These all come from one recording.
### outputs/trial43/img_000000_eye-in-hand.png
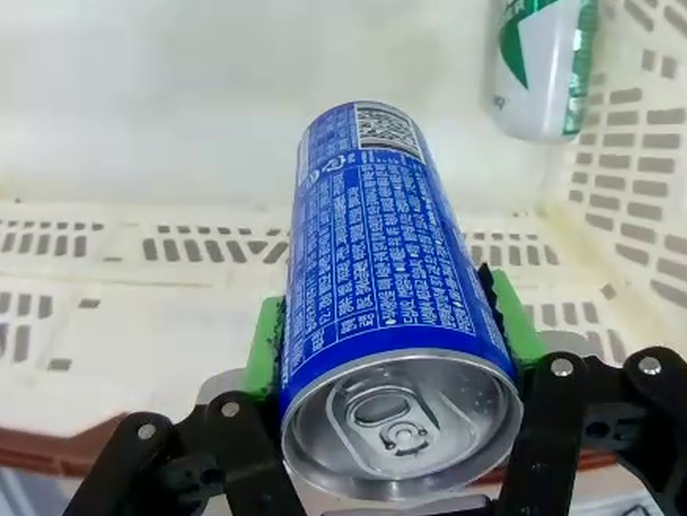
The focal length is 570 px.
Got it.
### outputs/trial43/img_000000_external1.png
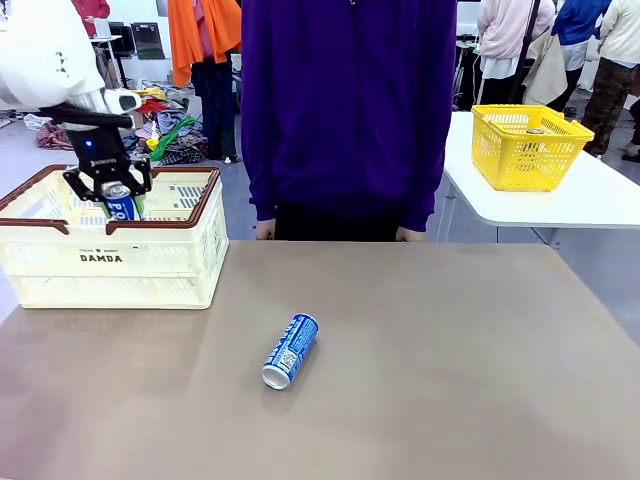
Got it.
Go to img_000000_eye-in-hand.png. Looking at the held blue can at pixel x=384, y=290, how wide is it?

The held blue can at pixel x=384, y=290 is approximately 45 mm in width.

